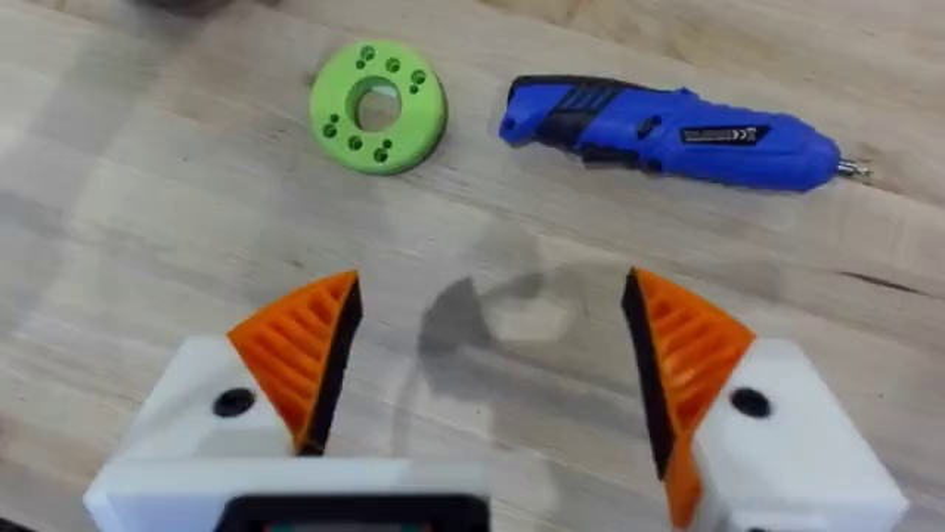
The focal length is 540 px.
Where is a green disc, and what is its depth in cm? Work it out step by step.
Pixel: (378, 64)
Endpoints: (310, 107), (445, 107)
Size in the image = 445 − 310 = 135 px
True size ≈ 9.0 cm
Depth = focal length × true size ÷ size in the image = 540 × 9.0 ÷ 135 = 36.0 cm
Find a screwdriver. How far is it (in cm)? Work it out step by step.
Pixel: (635, 126)
Endpoints: (509, 107), (840, 156)
Size in the image = √((840 − 509)² + (156 − 107)²) = 335 px
True size ≈ 20.0 cm
Depth = focal length × true size ÷ size in the image = 540 × 20.0 ÷ 335 = 32.2 cm
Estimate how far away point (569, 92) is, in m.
0.335
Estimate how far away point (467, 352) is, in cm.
36.8
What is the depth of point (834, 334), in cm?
35.1
